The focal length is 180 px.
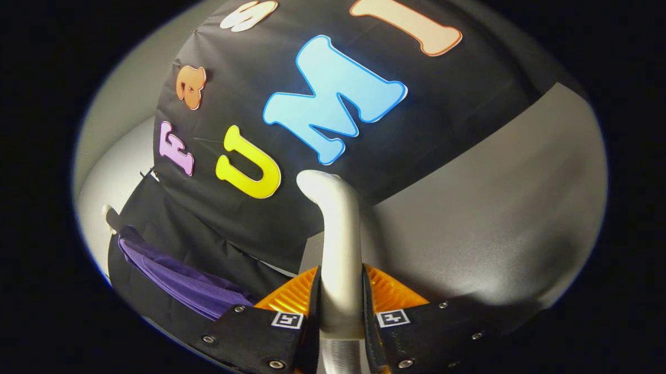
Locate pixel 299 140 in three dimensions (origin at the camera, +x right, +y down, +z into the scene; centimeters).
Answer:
(-10.3, -16.2, 53.5)

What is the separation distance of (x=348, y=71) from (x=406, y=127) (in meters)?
0.217

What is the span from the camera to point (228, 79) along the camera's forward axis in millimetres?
435

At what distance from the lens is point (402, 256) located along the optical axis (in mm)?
156

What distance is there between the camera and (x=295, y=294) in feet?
0.308

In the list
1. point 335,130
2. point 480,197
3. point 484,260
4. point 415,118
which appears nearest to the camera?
point 484,260

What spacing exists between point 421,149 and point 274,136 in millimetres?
444

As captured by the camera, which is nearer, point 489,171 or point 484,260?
point 484,260

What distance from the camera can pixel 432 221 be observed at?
0.493ft

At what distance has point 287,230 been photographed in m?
0.848

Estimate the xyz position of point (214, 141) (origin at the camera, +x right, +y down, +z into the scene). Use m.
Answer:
(-0.496, -0.216, 0.625)

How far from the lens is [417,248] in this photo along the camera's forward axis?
0.147 meters

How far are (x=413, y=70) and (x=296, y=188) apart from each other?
57.8 centimetres

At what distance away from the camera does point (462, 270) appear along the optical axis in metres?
0.099

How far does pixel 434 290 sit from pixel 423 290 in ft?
0.033

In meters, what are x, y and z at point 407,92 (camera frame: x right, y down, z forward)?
(0.171, -0.255, 0.350)

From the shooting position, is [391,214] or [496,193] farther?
[391,214]

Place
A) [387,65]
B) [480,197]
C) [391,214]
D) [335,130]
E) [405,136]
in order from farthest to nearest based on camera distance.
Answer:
[335,130] > [405,136] > [387,65] > [391,214] > [480,197]

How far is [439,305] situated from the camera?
0.060 m

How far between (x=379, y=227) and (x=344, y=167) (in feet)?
1.198

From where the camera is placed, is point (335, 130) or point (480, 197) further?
point (335, 130)

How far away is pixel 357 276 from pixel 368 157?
0.434 m

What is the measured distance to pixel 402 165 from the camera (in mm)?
486
